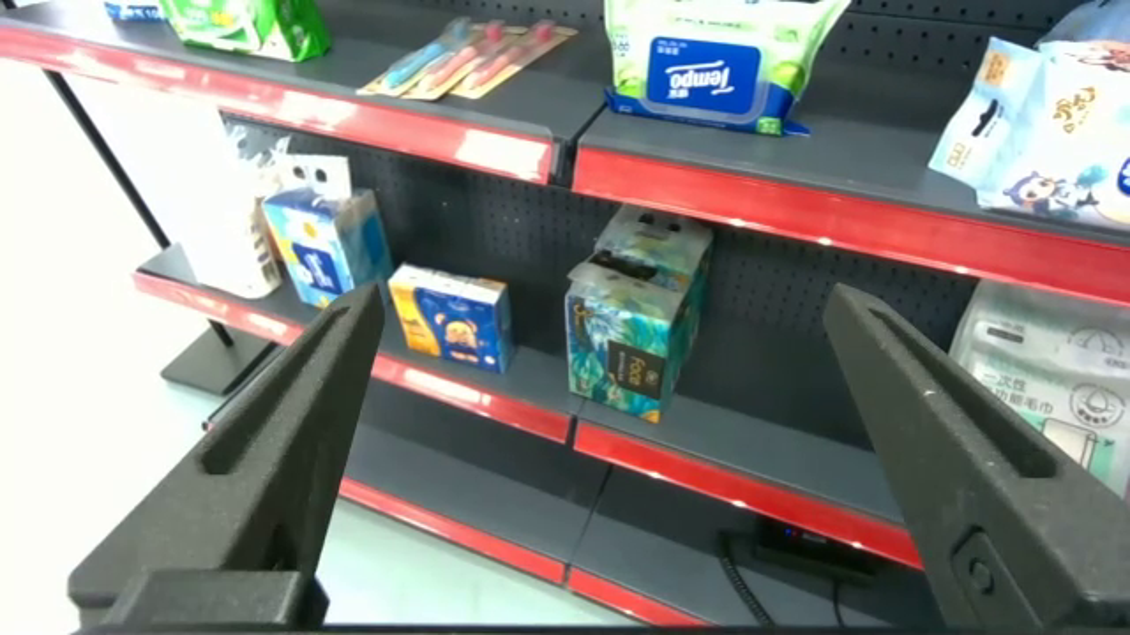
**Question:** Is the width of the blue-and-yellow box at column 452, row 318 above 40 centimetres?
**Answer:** No.

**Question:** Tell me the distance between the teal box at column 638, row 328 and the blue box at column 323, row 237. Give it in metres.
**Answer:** ~0.441 metres.

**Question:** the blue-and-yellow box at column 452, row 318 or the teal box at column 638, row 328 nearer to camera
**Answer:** The teal box.

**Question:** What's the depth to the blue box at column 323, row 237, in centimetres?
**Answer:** ~77.3 centimetres.

